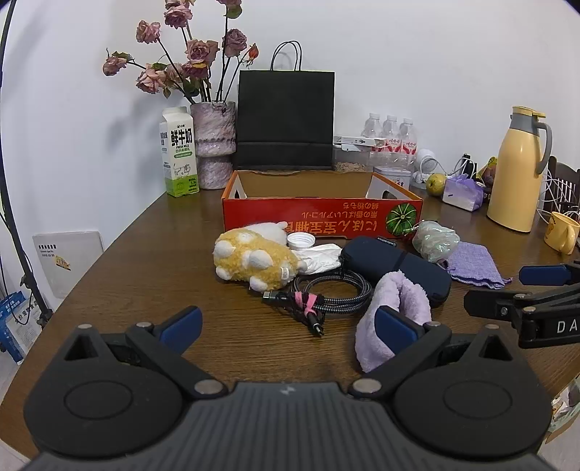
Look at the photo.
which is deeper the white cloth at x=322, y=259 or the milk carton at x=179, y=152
I'd go with the milk carton.
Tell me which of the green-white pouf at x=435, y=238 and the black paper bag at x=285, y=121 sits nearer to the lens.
The green-white pouf is in front.
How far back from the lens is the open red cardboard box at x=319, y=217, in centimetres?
Looks like 40.5 cm.
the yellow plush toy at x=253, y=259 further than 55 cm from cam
no
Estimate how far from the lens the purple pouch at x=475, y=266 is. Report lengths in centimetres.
Maybe 34.4 cm.
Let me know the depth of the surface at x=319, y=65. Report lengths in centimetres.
About 67.9 cm from the camera.
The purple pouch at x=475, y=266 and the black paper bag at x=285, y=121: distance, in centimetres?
Approximately 55.0 cm.
